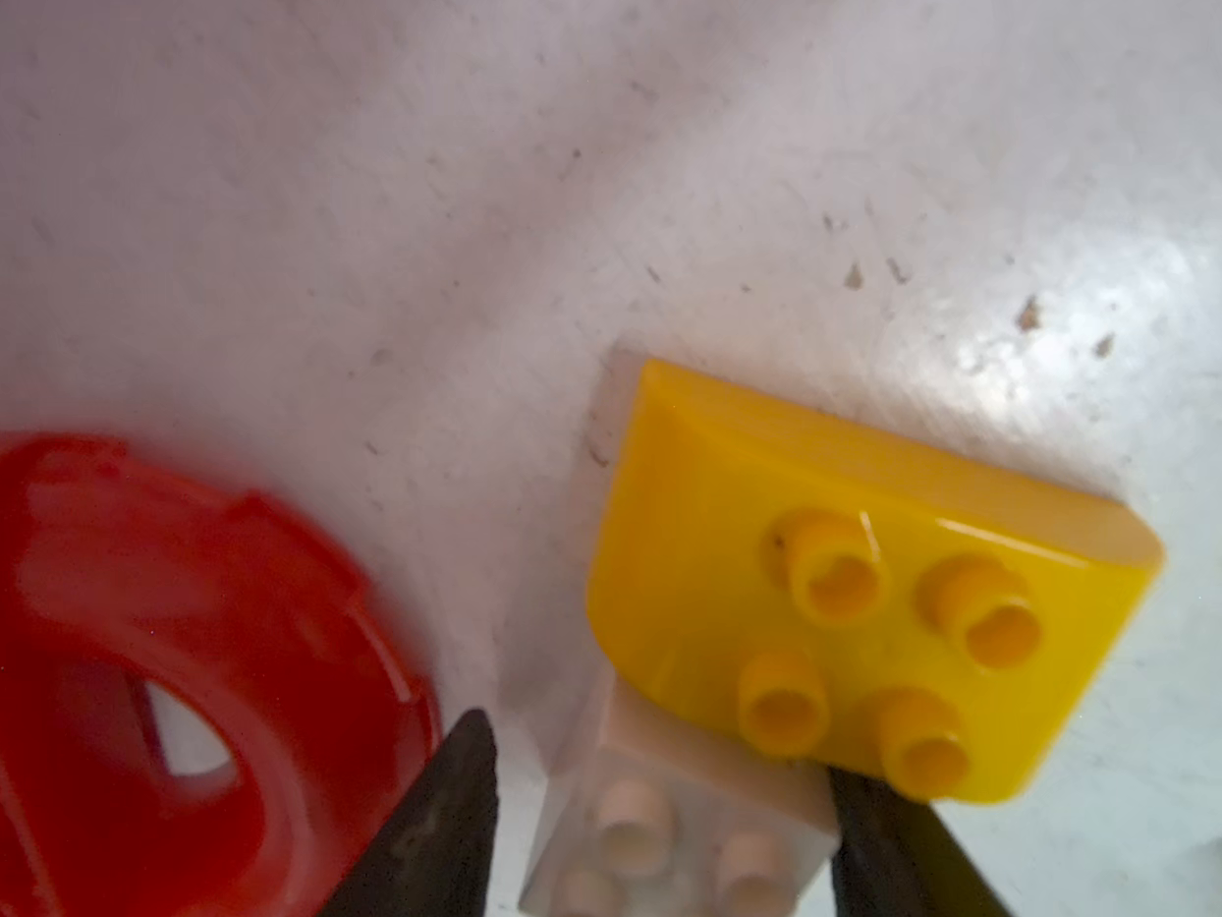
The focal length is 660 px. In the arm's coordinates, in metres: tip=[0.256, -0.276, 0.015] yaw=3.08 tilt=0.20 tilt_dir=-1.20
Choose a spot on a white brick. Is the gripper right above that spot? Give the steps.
White brick: at (673, 865)
Where the gripper would land: (648, 753)
Gap right in the picture ≈ 0.004 m
Gap up in the picture ≈ 0.004 m
Picture right, in the arm's axes = (cos(yaw), sin(yaw)) = (cos(3.08), sin(3.08)) = (-0.998, 0.062)
Picture up, in the arm's axes = (-sin(yaw), cos(yaw)) = (-0.062, -0.998)
Move = gap right * picture right + gap up * picture up = 0.004 * (-0.998, 0.062) + 0.004 * (-0.062, -0.998) = (-0.004, -0.004) m
Target = tip + move = (0.256, -0.276) + (-0.004, -0.004) = (0.252, -0.280) m
Distance to move = sqrt((-0.004)^2 + (-0.004)^2) = 0.006 m
Lined up (within 0.02 m)? 0.006 < 0.02, so yes
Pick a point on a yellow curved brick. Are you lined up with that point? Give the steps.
Yellow curved brick: at (854, 587)
Where the gripper would land: (648, 753)
Gap right in the picture ≈ 0.022 m
Gap up in the picture ≈ 0.038 m
Picture right, in the arm's axes = (cos(yaw), sin(yaw)) = (cos(3.08), sin(3.08)) = (-0.998, 0.062)
Picture up, in the arm's axes = (-sin(yaw), cos(yaw)) = (-0.062, -0.998)
Move = gap right * picture right + gap up * picture up = 0.022 * (-0.998, 0.062) + 0.038 * (-0.062, -0.998) = (-0.024, -0.037) m
Target = tip + move = (0.256, -0.276) + (-0.024, -0.037) = (0.232, -0.313) m
Distance to move = sqrt((-0.024)^2 + (-0.037)^2) = 0.044 m
Lined up (within 0.02 m)? 0.044 >= 0.02, so no
